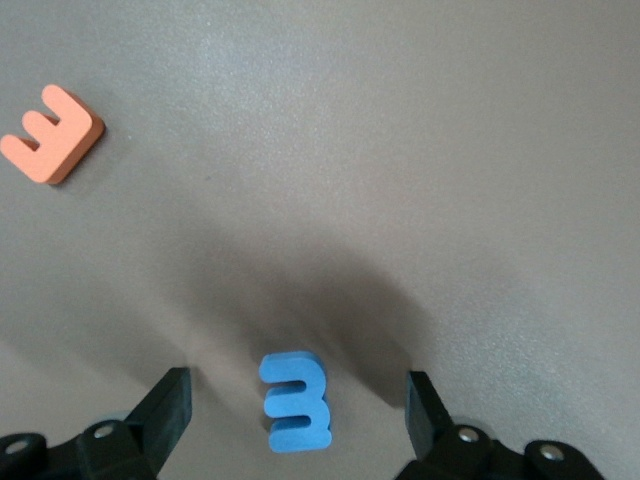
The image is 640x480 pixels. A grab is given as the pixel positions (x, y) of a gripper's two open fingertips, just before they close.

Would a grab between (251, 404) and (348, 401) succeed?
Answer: Yes

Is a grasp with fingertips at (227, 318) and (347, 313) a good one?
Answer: No

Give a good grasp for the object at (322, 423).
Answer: [[239, 402], [355, 390]]

